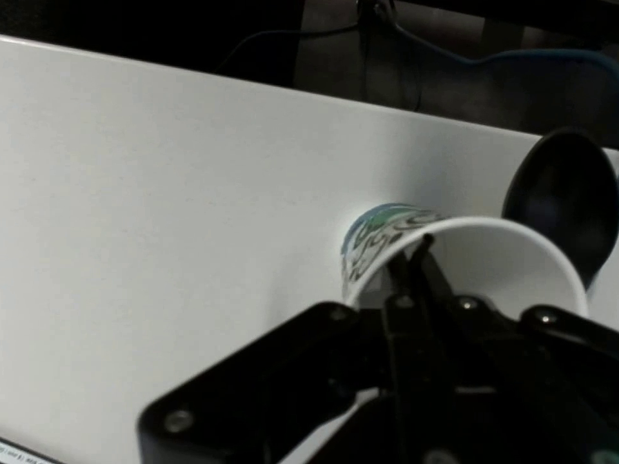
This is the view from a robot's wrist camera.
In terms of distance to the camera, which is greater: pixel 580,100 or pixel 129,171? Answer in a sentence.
Ranking pixel 580,100 and pixel 129,171 by depth, the farther comes out as pixel 580,100.

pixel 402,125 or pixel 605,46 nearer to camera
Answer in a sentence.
Between pixel 605,46 and pixel 402,125, the nearer to the camera turns out to be pixel 402,125.

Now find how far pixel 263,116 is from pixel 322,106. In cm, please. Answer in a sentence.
A straight line from pixel 322,106 to pixel 263,116 would be 3.1 centimetres long.

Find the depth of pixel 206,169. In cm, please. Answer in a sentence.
The camera sees pixel 206,169 at a depth of 24.9 centimetres.

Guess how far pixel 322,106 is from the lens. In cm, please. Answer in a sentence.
The scene depth at pixel 322,106 is 24.7 centimetres.

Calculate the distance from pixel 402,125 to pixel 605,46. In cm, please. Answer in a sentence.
Between pixel 402,125 and pixel 605,46, the distance is 106.9 centimetres.

